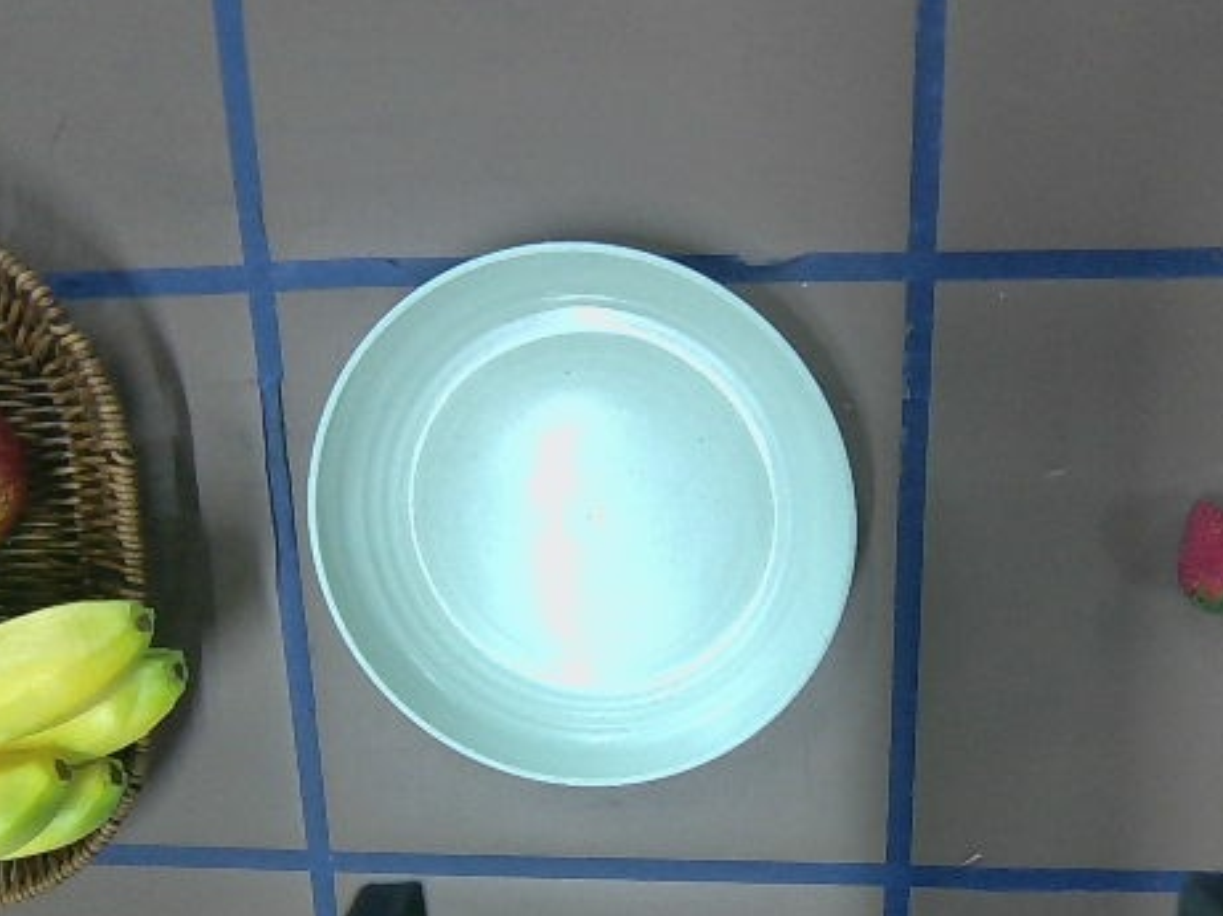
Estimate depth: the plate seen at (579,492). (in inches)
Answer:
It's about 18 in away.
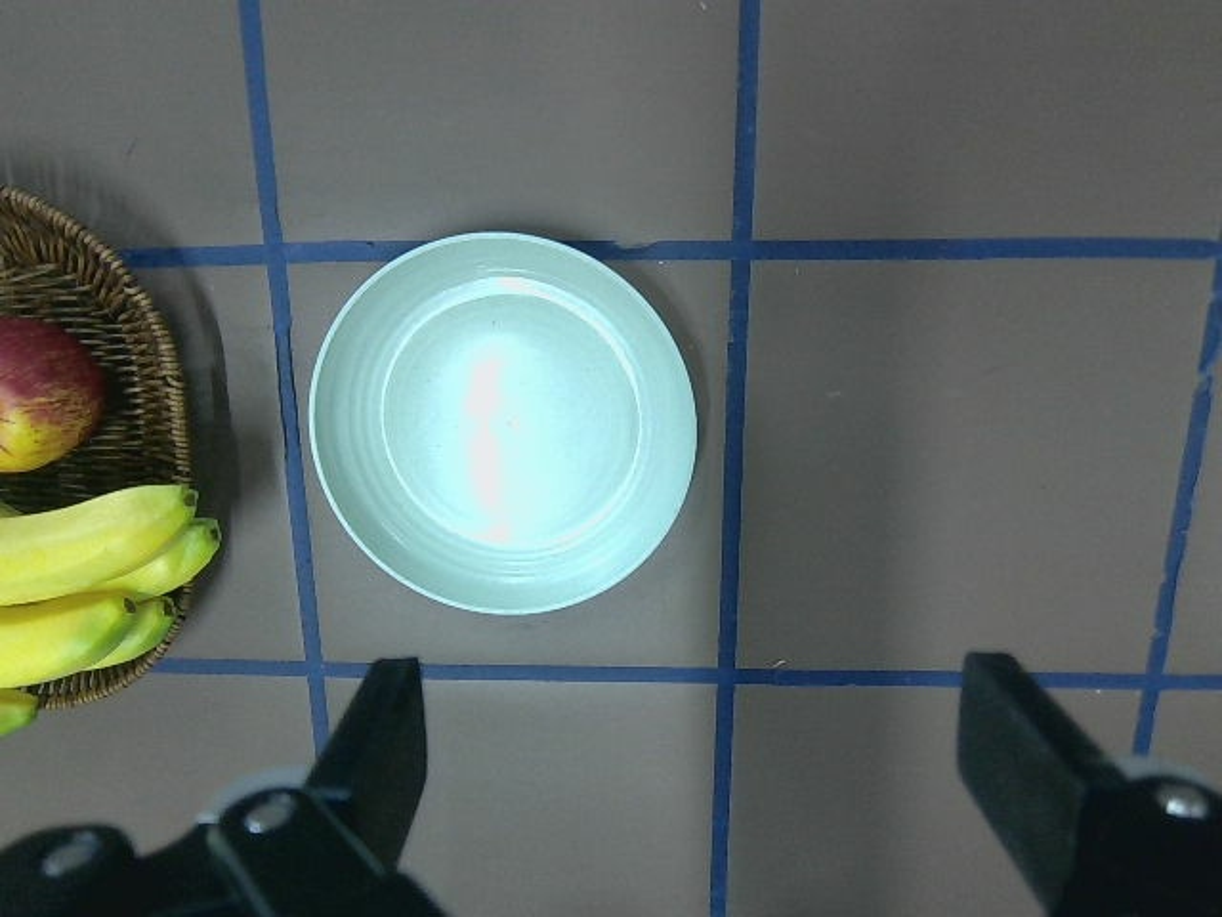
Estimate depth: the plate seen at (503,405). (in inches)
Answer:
It's about 18 in away.
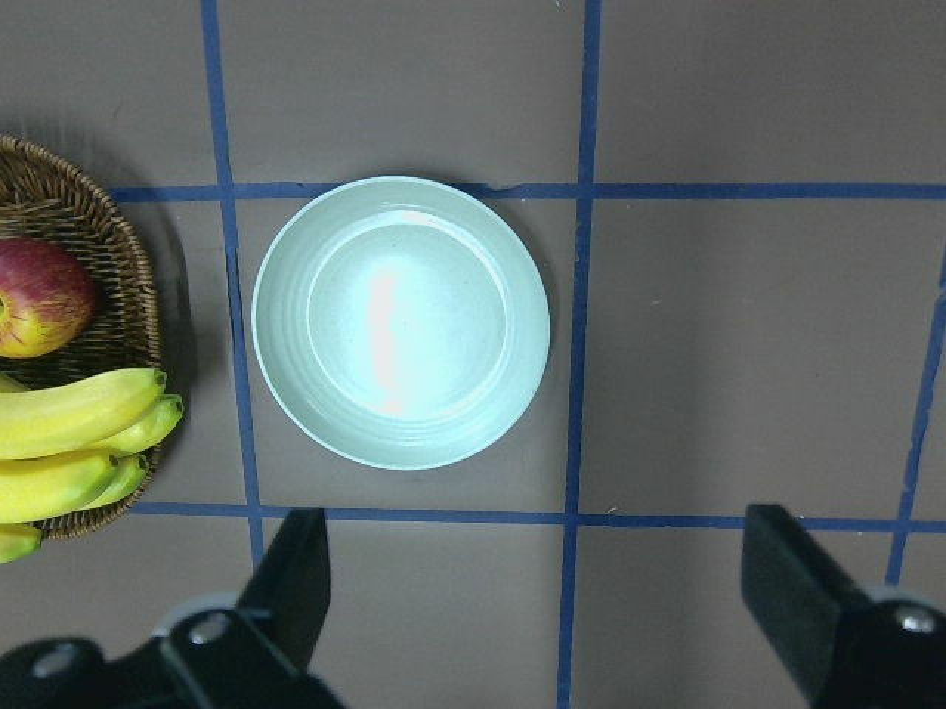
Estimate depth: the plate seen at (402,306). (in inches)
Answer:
It's about 18 in away.
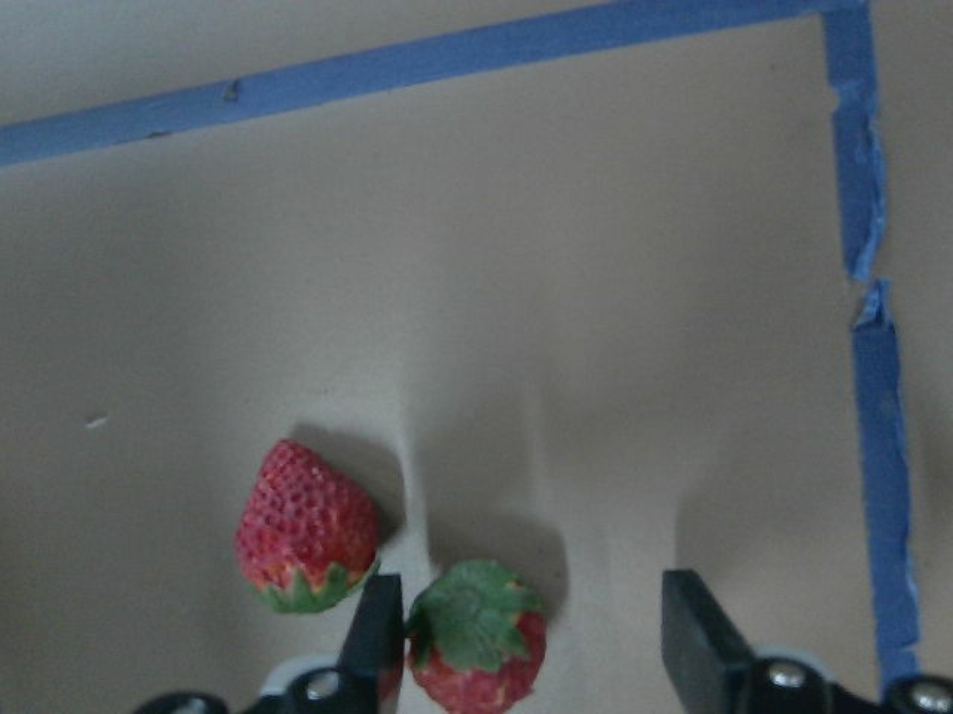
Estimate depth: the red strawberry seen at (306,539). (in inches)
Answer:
It's about 6 in away.
